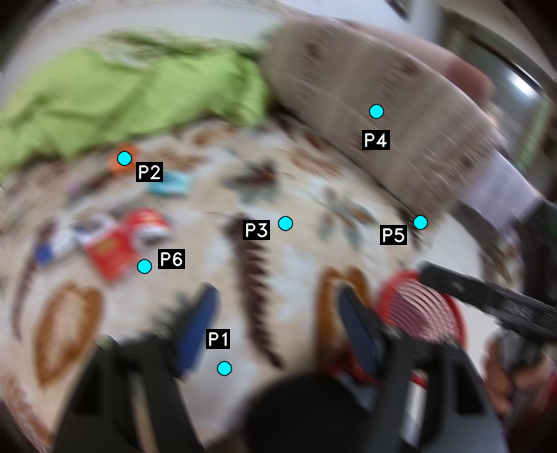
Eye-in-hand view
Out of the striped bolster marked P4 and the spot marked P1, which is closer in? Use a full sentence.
For the striped bolster marked P4 versus the spot marked P1, closer to the camera is the spot marked P1.
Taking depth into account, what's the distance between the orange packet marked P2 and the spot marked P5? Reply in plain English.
Straight-line distance, the orange packet marked P2 to the spot marked P5: 69.8 cm.
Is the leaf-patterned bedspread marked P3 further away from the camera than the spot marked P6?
Yes.
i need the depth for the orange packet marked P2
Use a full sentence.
The depth at the orange packet marked P2 is 33.9 cm.
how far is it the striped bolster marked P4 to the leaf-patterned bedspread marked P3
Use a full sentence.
Going straight from the striped bolster marked P4 to the leaf-patterned bedspread marked P3 covers 37.8 cm.
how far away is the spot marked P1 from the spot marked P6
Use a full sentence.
The distance of the spot marked P6 from the spot marked P1 is about 16.4 cm.
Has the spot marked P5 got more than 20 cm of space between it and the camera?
Yes.
